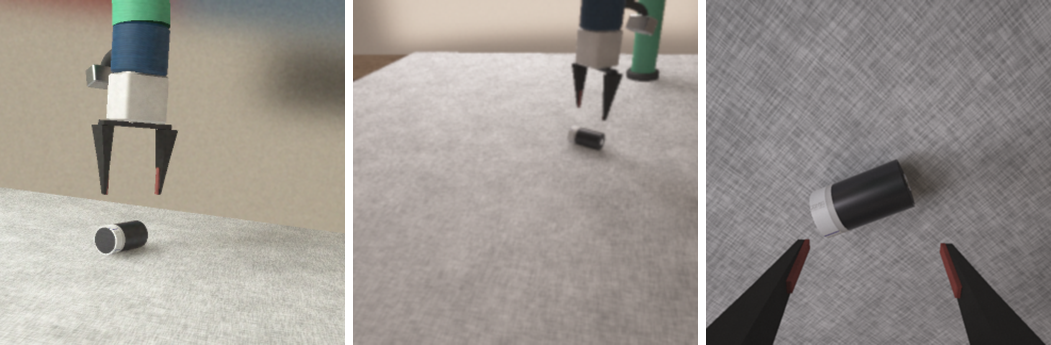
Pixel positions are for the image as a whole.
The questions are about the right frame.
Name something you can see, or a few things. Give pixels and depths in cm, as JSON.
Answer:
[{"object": "battery", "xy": [861, 199], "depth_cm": 17.5}]

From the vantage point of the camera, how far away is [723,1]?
6.38 inches

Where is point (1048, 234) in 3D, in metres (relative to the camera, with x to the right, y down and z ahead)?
(0.130, 0.047, 0.222)

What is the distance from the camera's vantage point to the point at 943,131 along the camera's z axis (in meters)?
0.191

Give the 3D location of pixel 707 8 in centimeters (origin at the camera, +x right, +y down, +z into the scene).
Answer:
(-9.7, -9.3, 16.3)

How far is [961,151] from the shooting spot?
0.644 ft

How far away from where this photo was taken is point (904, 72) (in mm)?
177

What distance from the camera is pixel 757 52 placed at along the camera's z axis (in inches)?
6.78

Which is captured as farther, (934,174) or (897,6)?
(934,174)

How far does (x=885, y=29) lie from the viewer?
0.168 metres

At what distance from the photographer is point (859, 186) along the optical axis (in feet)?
0.580

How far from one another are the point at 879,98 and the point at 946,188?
7.9 centimetres

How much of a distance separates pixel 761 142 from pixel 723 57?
5.5 centimetres

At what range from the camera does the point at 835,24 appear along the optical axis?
167 millimetres

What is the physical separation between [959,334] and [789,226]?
182 mm

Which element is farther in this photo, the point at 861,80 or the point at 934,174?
the point at 934,174

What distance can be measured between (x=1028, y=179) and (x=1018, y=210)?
26mm
